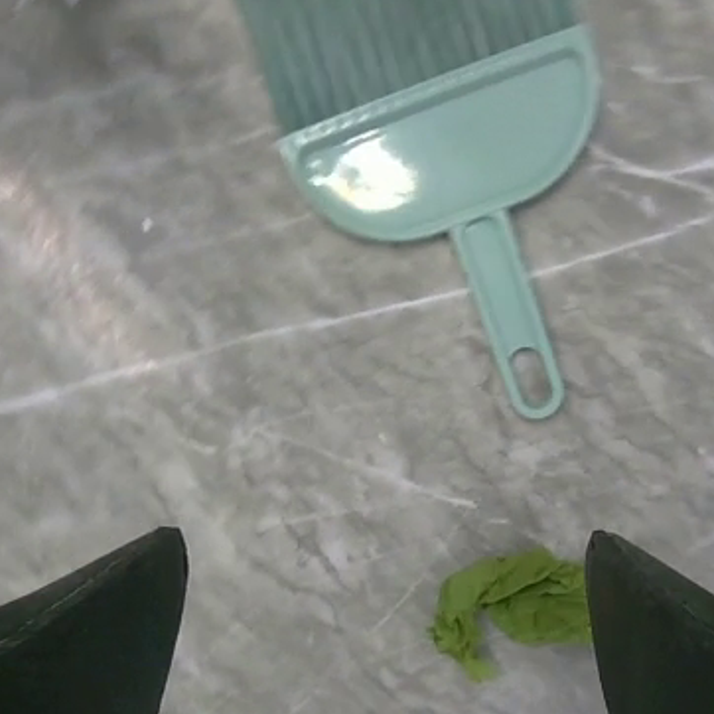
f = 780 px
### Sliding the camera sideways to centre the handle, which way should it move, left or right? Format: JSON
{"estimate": "right"}

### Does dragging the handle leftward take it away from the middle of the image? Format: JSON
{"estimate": "no"}

